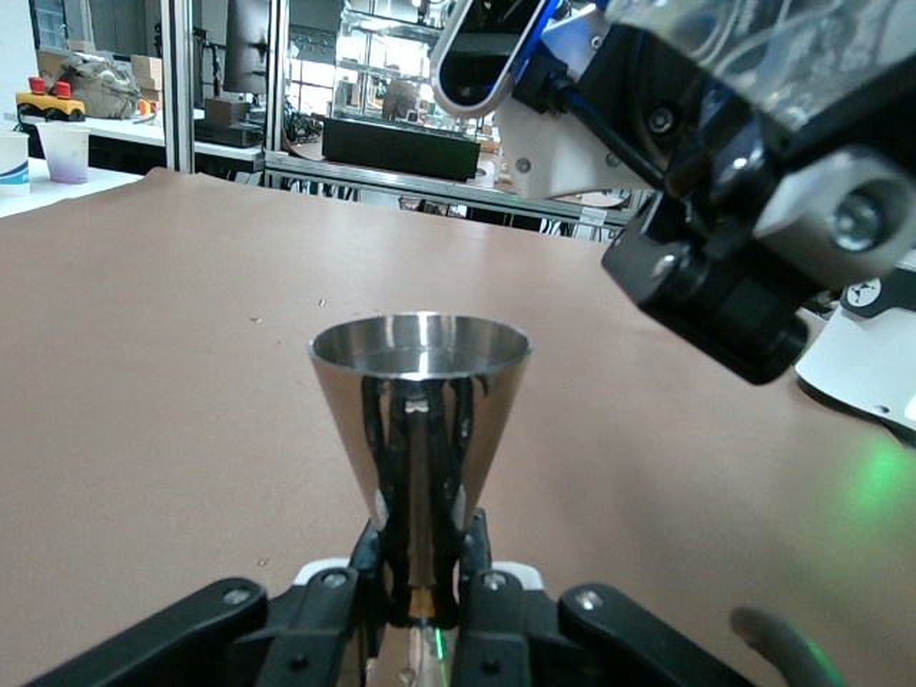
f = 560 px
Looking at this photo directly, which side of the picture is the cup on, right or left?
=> Left.
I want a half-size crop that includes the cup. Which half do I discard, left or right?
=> Right.
